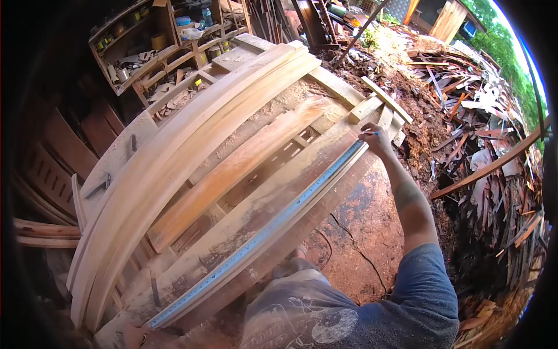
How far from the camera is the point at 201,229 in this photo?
0.800m

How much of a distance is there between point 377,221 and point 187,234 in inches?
59.26

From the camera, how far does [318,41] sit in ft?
6.925

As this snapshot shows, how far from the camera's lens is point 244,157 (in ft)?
1.997

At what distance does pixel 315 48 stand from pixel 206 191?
2462 mm

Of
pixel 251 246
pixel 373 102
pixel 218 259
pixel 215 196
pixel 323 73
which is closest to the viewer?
pixel 251 246

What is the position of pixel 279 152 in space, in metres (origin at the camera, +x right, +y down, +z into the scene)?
(-0.025, -0.162, 1.066)

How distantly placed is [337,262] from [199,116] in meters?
1.354

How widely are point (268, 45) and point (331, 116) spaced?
673 millimetres

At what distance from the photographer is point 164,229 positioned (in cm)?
48.8

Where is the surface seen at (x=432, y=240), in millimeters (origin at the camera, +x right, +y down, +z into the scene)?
(316, 129, 265)

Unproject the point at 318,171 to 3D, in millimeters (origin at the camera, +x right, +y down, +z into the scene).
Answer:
(118, -28, 616)

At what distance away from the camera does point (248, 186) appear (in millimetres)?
954

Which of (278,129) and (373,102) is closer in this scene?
(278,129)

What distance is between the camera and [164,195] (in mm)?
504

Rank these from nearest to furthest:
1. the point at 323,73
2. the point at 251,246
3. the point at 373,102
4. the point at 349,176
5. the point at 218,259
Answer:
the point at 251,246 → the point at 218,259 → the point at 349,176 → the point at 373,102 → the point at 323,73

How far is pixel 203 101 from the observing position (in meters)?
0.548

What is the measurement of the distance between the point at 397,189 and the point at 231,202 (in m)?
0.792

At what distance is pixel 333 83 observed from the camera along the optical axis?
2.653 ft

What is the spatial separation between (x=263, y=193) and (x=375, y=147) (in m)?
0.376

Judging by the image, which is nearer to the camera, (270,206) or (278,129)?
(270,206)

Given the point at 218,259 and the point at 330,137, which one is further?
the point at 330,137

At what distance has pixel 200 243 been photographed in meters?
0.492
